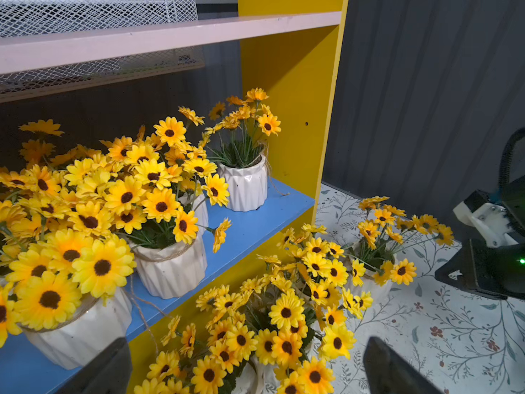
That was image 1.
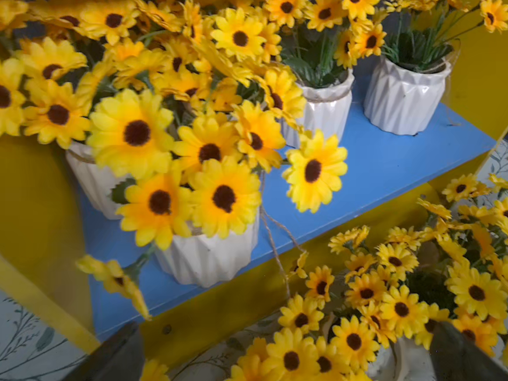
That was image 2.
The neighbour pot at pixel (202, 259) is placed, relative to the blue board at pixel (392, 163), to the left in this shot.
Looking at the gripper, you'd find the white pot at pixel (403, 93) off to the right in this shot.
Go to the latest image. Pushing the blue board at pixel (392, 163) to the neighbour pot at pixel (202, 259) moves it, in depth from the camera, closer
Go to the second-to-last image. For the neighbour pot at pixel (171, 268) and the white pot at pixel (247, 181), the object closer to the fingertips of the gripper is the neighbour pot.
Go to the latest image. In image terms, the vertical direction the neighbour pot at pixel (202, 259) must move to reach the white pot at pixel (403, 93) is up.
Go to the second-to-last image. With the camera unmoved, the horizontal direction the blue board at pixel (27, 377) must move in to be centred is right.
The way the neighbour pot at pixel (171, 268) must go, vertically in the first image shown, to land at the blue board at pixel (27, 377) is down.
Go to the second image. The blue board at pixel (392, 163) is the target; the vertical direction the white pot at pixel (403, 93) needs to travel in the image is down.
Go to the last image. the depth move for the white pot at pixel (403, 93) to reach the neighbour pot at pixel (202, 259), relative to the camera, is closer
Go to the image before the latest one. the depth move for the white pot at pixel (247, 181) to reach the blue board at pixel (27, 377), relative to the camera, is closer
